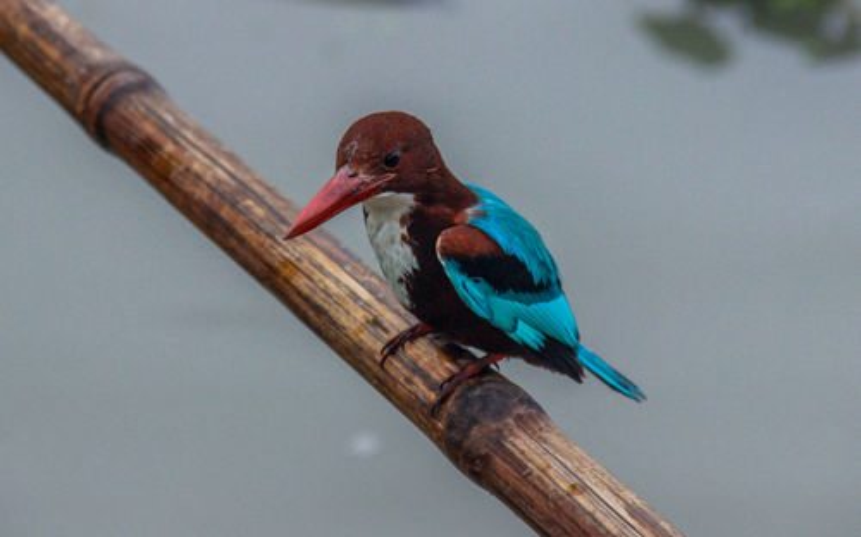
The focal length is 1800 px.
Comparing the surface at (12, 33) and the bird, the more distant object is the surface at (12, 33).
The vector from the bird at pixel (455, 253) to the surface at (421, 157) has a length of 46 mm.
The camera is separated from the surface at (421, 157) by 796 mm.
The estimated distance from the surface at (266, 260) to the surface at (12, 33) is 240 mm.
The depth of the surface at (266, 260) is 888 mm.
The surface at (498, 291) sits 817 mm from the camera.
